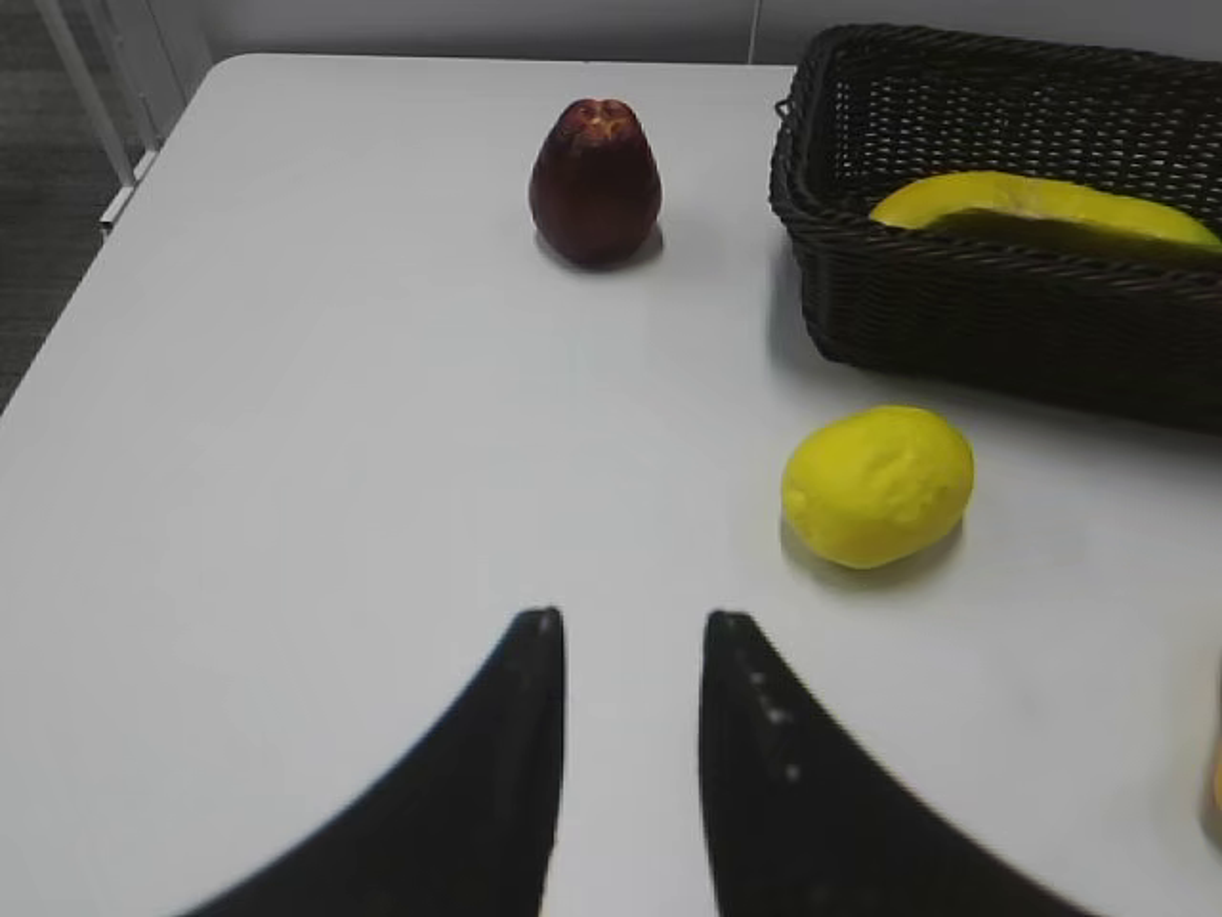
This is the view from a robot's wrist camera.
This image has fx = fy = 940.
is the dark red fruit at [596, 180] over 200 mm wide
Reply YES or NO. NO
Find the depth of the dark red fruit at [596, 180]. The depth is 46.6 cm.
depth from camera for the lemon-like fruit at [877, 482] 34.4 cm from the camera.
